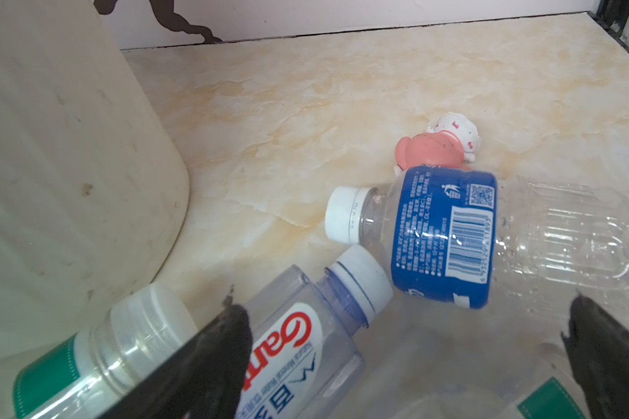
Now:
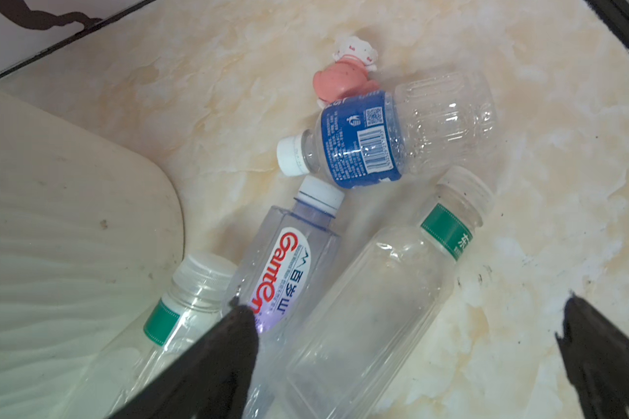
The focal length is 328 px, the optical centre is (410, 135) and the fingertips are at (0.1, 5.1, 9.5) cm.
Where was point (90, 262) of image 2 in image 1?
[34, 228]
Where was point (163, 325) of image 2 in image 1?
[45, 384]
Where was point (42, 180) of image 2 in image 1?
[64, 98]
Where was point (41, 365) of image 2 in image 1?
out of view
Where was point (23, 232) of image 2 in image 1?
out of view
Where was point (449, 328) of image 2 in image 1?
out of view
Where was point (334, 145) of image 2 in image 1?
[414, 212]
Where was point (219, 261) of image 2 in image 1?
[183, 317]
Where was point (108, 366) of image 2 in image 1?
out of view
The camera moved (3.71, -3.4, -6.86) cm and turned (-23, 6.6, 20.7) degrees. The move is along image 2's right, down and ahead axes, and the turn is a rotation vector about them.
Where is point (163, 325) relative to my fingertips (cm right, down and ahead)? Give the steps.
Match in image 1: (45, 384)
Lens distortion: small, but non-square pixels can throw off triangulation
Depth by eye ≈ 21.6 cm
Right of the camera ≈ -16.3 cm
Down from the camera ≈ 11.8 cm
From the fingertips = (right, down, depth) − fingertips = (-16.3, 11.8, 21.6) − (0.1, 5.1, 9.5) = (-16.4, 6.7, 12.1) cm
Between the fingers? no
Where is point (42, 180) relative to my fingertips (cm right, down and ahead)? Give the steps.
Match in image 1: (64, 98)
Lens distortion: small
Corrected for the turn = (64, 98) rotated by (23, -6.6, -20.7) degrees = (-64, 107)
Parallax in x = -64 − 42 = -106 px
Pixels from centre = -64 − 410 = -474 px
Depth = (focal length × move right − pixels from centre × move ahead) ÷ parallax = (328 × 3.71 − (-474) × (-6.86)) ÷ (-106) = (1216.88 − 3251.64) ÷ (-106) = -2034.76 ÷ (-106) = 19.2 cm
Right of the camera = (x − centre x) × depth ÷ focal length = (42 − 410) × 19.2 ÷ 328 = -21.5 cm
Down from the camera = (y − centre y) × depth ÷ focal length = (180 − 135) × 19.2 ÷ 328 = 2.6 cm
From the fingertips = (right, down, depth) − fingertips = (-21.5, 2.6, 19.2) − (0.1, 5.1, 9.5) = (-21.6, -2.5, 9.7) cm
Between the fingers? no
